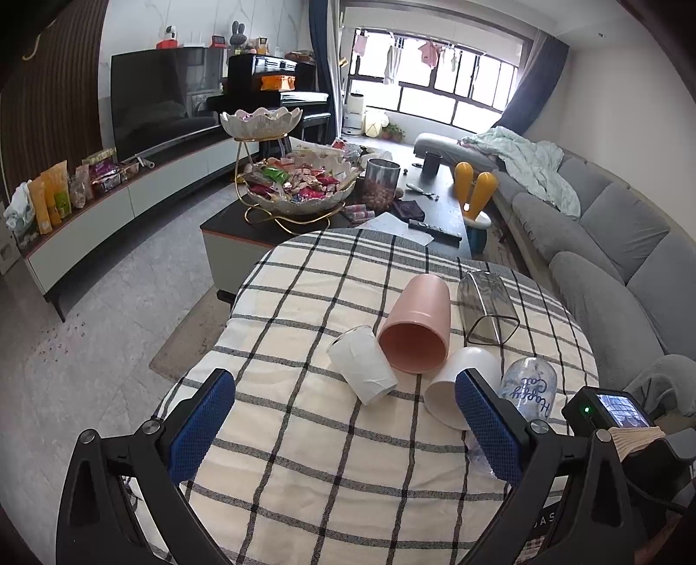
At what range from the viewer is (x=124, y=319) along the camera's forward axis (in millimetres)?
821

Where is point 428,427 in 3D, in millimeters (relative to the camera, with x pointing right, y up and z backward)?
(83, -132, -234)

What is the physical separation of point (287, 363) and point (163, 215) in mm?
1721

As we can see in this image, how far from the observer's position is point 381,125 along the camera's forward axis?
12.459 feet

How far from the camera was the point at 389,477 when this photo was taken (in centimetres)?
19.5

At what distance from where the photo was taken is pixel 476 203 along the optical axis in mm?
1144

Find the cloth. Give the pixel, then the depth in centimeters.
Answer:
(305,456), 20.2 centimeters

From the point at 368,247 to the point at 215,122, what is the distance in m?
2.221

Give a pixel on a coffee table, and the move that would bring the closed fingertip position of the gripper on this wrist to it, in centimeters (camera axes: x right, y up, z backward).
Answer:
(451, 205), offset (40.0, 37.3, -77.9)

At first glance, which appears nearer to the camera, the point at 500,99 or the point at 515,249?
the point at 515,249

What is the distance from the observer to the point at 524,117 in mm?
2028

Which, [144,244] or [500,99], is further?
[500,99]

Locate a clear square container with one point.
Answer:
(487, 304)

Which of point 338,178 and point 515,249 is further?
point 515,249

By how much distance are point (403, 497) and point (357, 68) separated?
4893 millimetres

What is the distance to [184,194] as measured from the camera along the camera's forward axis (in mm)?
1385

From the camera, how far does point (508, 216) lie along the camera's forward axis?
4.960ft

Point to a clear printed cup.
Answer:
(529, 387)

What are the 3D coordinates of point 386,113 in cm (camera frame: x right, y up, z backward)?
(70.2, 304.6, -368.9)

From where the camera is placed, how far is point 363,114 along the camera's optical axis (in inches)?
146.64

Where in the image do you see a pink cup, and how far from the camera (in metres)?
(416, 324), 0.262 metres

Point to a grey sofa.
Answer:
(609, 244)

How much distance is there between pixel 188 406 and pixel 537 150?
280.1 centimetres
